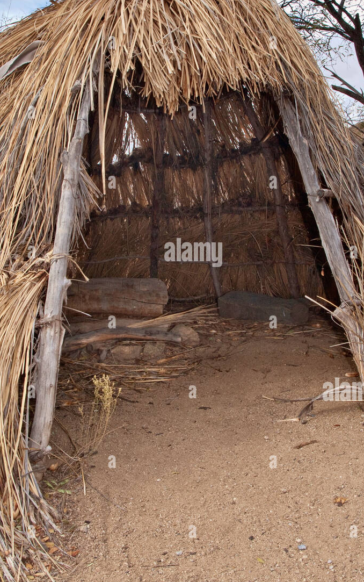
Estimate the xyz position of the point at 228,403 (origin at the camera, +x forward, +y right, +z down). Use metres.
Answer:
(4.05, 0.34, 0.83)

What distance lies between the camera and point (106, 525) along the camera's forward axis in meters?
2.70

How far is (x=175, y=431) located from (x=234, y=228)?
3332mm

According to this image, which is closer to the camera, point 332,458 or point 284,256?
point 332,458

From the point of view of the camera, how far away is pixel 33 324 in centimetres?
289

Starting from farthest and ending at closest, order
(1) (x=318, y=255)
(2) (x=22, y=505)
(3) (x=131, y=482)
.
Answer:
(1) (x=318, y=255) → (3) (x=131, y=482) → (2) (x=22, y=505)

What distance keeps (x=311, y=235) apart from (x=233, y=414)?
2.60 m

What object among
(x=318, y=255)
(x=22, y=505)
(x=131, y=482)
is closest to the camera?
(x=22, y=505)

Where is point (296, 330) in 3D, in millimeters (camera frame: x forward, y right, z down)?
(5590, 1167, 405)

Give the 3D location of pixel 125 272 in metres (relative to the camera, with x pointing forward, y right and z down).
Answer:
(6.60, -0.67, -0.23)

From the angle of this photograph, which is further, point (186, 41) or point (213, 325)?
point (213, 325)

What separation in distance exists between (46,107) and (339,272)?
7.06 ft

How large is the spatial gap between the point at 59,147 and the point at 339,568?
103 inches

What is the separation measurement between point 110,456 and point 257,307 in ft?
10.3

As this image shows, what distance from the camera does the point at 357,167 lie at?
3.88 m

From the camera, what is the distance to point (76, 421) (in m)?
3.72

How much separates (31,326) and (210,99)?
3670 millimetres

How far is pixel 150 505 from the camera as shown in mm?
2852

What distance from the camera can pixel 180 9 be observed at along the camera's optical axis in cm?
344

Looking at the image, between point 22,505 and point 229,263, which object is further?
point 229,263

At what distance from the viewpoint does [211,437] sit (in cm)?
356

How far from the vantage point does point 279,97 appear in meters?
3.79

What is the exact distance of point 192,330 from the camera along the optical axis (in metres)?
5.51
